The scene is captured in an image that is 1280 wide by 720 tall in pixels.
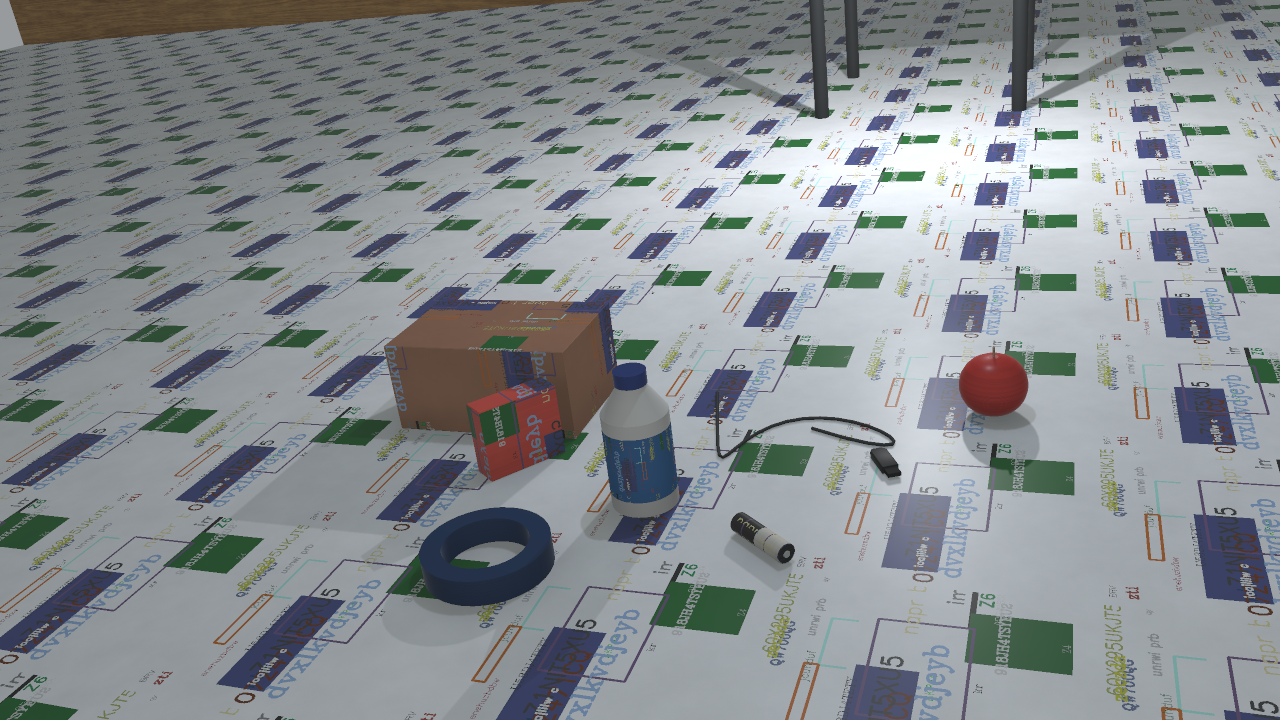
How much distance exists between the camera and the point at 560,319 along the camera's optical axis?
1225 millimetres

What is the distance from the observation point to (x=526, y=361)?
1.16 meters

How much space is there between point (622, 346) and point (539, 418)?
0.28 meters

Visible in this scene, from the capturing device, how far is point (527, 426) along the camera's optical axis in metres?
1.13

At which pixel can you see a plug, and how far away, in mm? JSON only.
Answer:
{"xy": [885, 462], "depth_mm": 1056}

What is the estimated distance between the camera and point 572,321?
121.6 cm

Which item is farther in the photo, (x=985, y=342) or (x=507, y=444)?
(x=985, y=342)

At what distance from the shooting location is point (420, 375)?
121.5cm

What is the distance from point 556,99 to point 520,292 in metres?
1.34

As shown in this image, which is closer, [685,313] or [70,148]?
[685,313]

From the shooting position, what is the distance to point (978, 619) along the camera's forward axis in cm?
85.1

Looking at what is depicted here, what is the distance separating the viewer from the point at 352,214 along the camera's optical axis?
2.08m

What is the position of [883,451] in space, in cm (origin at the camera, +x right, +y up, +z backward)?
(22.7, -8.5, -107.5)

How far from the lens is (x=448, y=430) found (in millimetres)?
1234

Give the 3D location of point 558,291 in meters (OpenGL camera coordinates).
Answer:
(-0.112, 0.094, -1.590)

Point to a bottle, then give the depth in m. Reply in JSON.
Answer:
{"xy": [638, 445], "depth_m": 1.002}

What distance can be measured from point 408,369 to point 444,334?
0.05m

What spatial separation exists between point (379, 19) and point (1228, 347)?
4.26 metres
